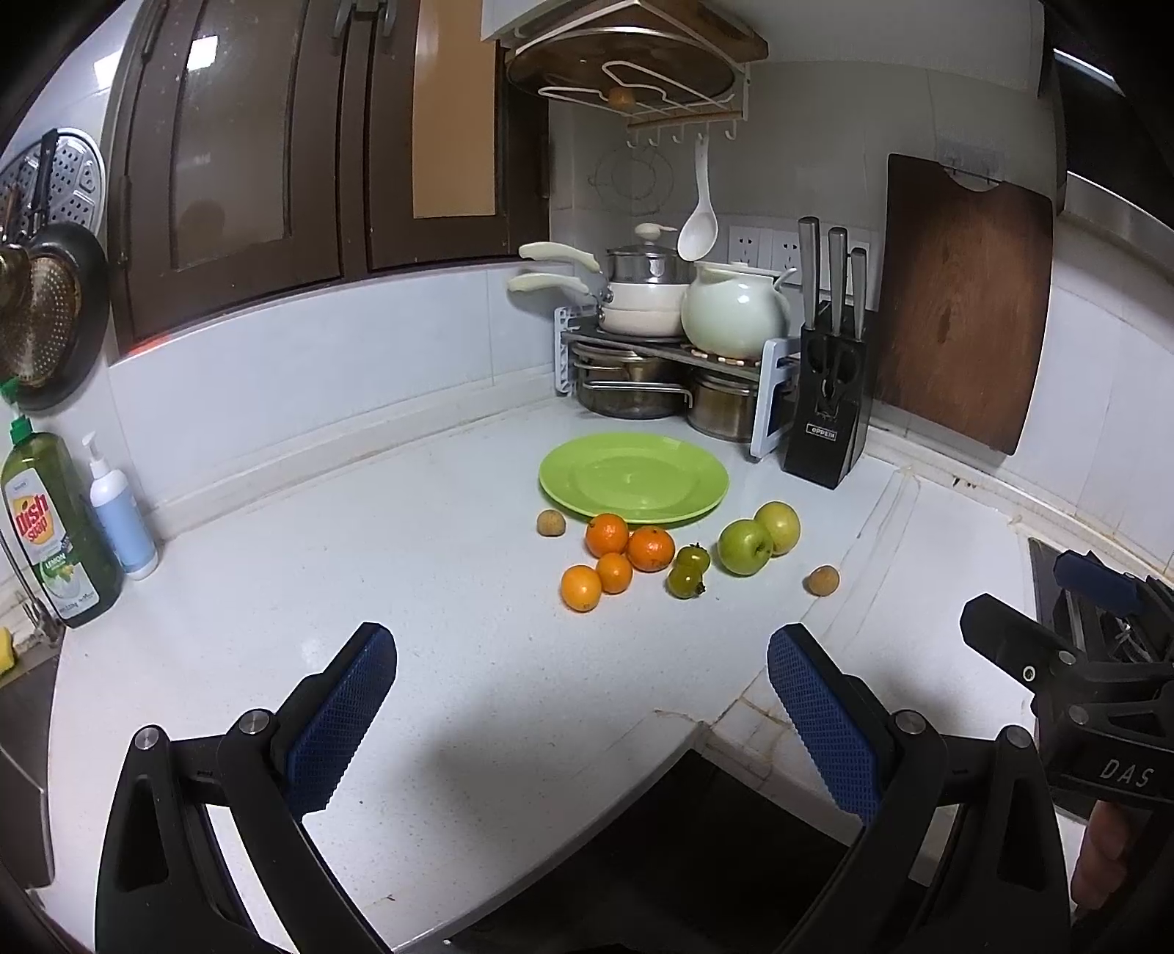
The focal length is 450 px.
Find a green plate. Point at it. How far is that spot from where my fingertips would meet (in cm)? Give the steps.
Where the fingertips would meet: pixel (581, 615), depth: about 13.1 cm
Green plate: pixel (646, 478), depth: about 54.2 cm
Forward = object depth - fingertip depth = 54.2 - 13.1 = 41.1 cm
Right of the fingertips: about 7.7 cm
Down from the fingertips: about -5.8 cm
Distance = sqrt(forward^2 + right^2 + down^2) = sqrt(41.1^2 + 7.7^2 + (-5.8)^2) = 42.2 cm
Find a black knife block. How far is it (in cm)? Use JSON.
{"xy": [837, 365], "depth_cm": 44.7}
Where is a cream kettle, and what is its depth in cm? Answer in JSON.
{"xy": [735, 306], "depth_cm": 51.8}
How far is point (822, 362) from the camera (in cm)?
47.0
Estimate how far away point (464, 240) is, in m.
0.66
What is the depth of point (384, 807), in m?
0.20
